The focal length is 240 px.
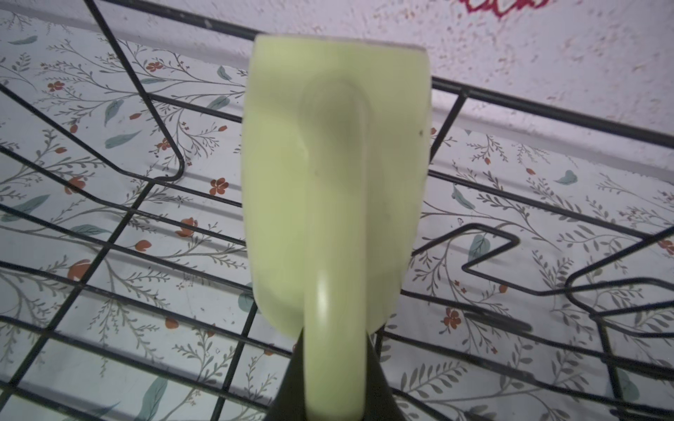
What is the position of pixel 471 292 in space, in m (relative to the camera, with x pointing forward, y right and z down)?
(0.184, 0.108, 0.063)

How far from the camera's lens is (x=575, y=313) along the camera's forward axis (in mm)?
182

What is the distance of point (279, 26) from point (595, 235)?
0.374m

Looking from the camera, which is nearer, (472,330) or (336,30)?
(472,330)

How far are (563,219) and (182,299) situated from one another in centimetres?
32.9

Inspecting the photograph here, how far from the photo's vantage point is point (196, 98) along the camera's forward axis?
251 millimetres

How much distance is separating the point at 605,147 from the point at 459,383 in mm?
306

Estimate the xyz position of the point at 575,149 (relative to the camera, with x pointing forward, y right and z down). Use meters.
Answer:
(0.263, 0.270, -0.059)

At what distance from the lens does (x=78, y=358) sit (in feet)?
0.490

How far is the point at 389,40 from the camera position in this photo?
253 mm

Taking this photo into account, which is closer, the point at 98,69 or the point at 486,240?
the point at 486,240

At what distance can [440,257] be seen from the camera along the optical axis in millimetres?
194

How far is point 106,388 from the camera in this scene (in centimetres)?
14.4

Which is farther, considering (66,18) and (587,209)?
(66,18)

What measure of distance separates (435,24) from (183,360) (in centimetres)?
33.7

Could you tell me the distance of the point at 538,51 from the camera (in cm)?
22.9

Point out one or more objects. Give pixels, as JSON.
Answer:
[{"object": "lime-green mug", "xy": [335, 175]}]

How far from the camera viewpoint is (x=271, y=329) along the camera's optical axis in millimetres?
164
